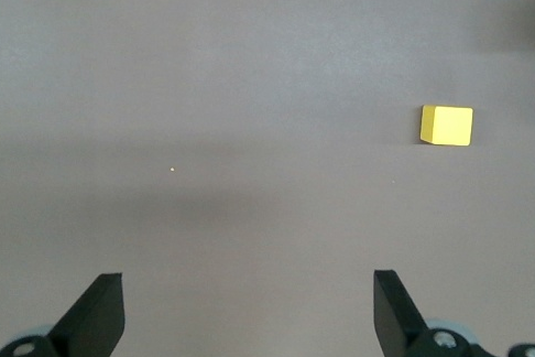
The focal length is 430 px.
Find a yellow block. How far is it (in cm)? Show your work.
Pixel: (446, 125)
Opposite edges: (422, 124), (471, 127)
Size in pixels = sqrt((471 - 422)**2 + (127 - 124)**2) = 49 px
Real size ~ 6.2 cm
Distance = focal length * real size / size in pixels = 430 * 6.2 / 49 = 54.4 cm
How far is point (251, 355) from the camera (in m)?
0.62
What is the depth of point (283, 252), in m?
0.61
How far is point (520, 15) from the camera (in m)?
0.58
